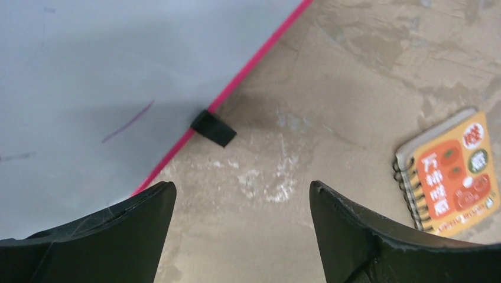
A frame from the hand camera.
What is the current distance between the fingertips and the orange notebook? Roughly 18.0 cm
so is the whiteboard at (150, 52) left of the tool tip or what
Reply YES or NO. YES
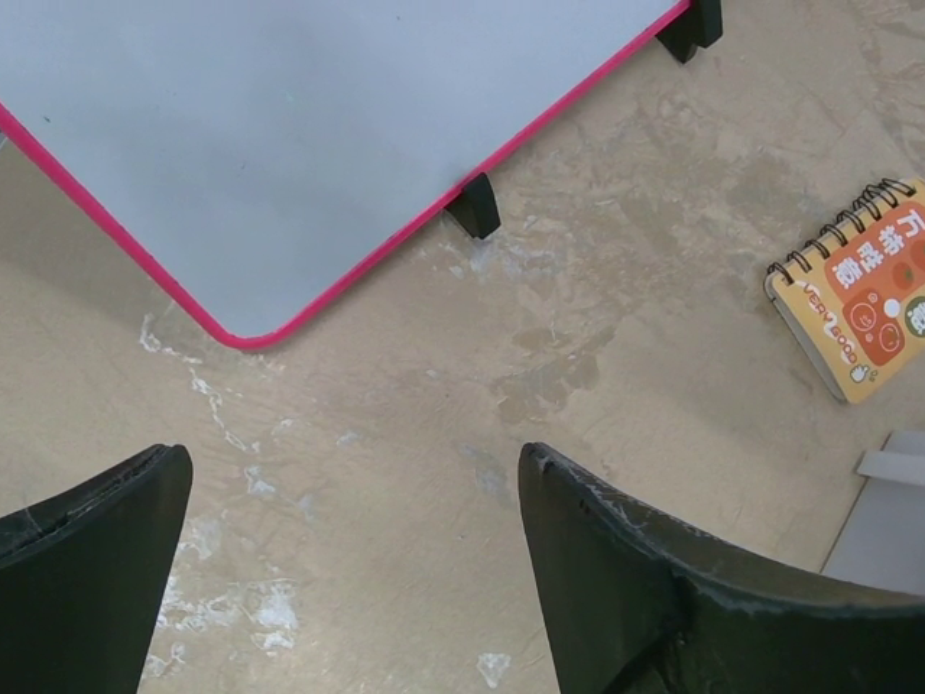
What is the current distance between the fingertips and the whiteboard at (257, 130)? Roughly 13.7 cm
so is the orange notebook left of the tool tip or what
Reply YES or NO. NO
